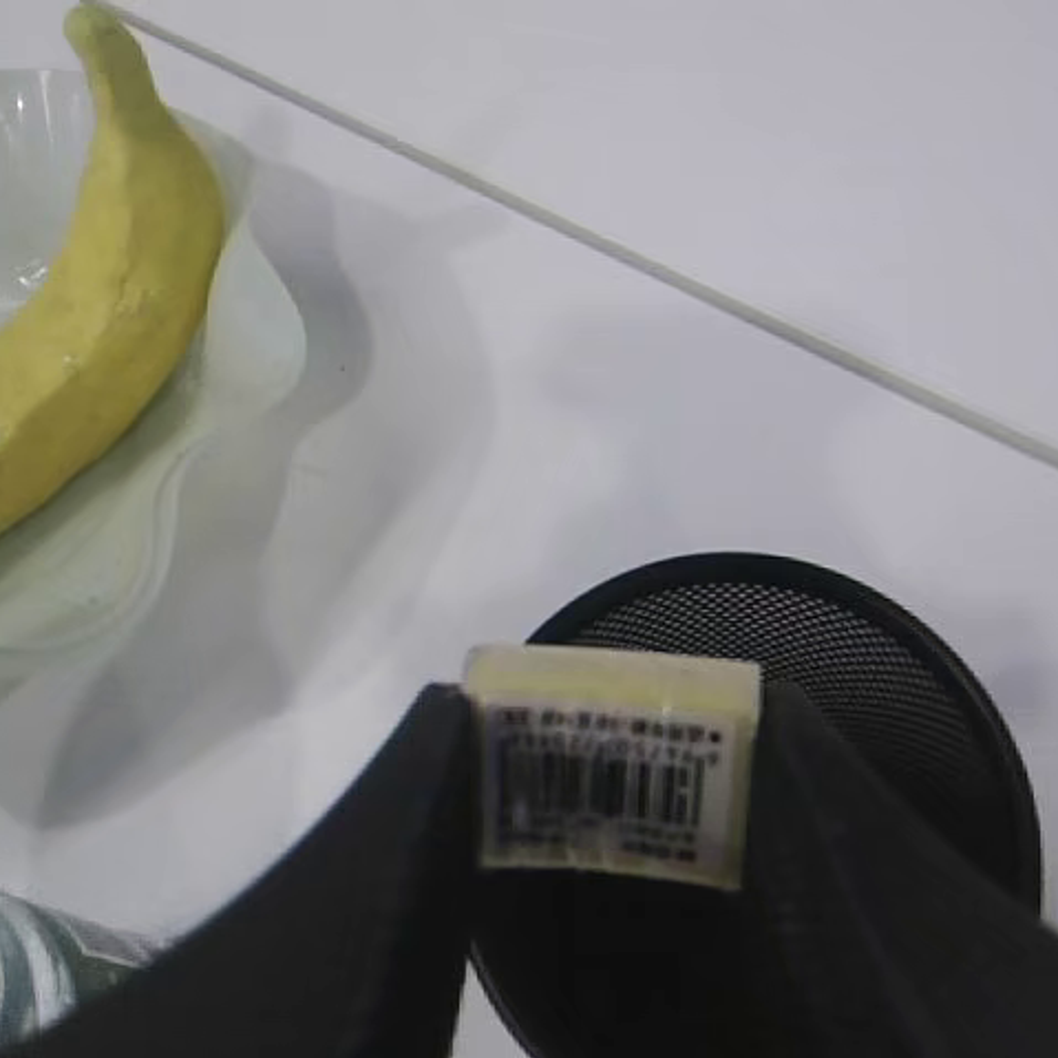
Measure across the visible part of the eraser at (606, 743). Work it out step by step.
Physical size ≈ 2.3 cm
Opposite edges: (594, 871), (616, 651)
Apparent size = sqrt((616 - 594)^2 + (871 - 651)^2) = 221 px
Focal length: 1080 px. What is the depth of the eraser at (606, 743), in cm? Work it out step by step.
Depth = focal length * physical size / apparent size = 1080 * 2.3 / 221 = 11.2 cm
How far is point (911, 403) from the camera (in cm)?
30.9
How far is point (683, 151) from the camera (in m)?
0.368
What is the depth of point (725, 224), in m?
0.350
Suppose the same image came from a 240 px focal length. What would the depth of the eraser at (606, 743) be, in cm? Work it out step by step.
Depth = focal length * physical size / apparent size = 240 * 2.3 / 221 = 2.5 cm
